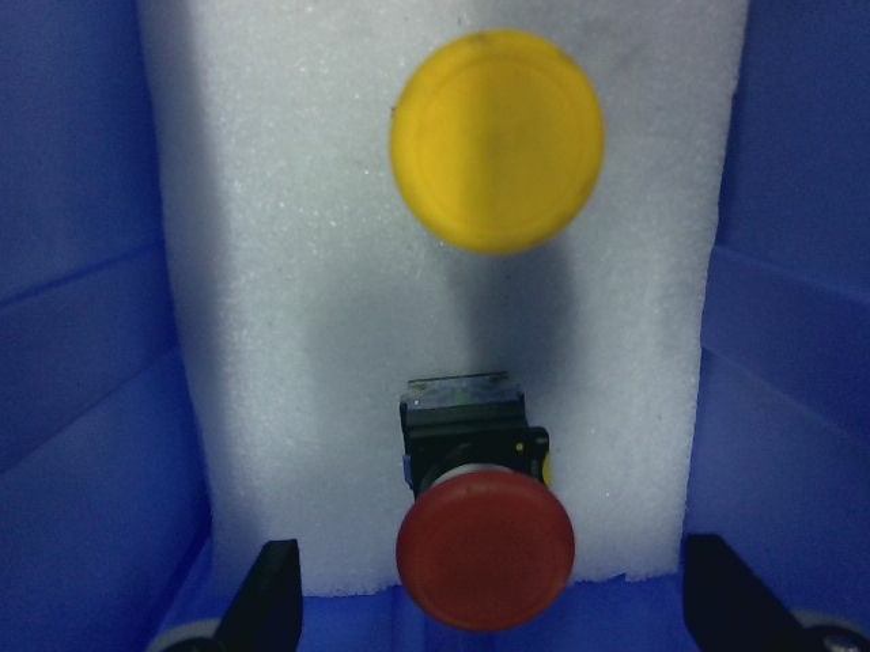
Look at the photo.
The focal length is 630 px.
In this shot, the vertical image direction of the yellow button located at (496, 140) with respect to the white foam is up.
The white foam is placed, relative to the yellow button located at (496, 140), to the left in this shot.
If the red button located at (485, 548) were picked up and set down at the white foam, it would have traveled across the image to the left.
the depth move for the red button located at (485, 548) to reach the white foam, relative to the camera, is farther
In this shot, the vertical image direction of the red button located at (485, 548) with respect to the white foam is down.
